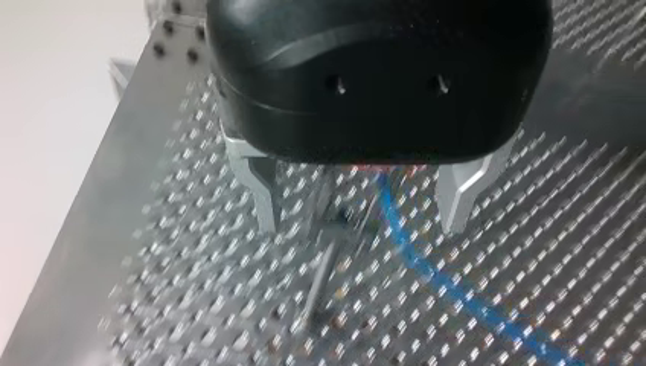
Depth comparison between pixel x=399, y=214 and the thin post at x=322, y=270: which is farther?
Answer:
pixel x=399, y=214
How far does pixel x=93, y=17 sit from the thin post at x=322, y=270 (centimeters)?
Answer:
about 38.7 centimetres
Compute the depth of pixel x=604, y=136 in camera coordinates. Give it in centimeters.
Answer:
about 43.4 centimetres
Which is the more distant of pixel x=500, y=330 and pixel x=214, y=99?
Answer:
pixel x=214, y=99
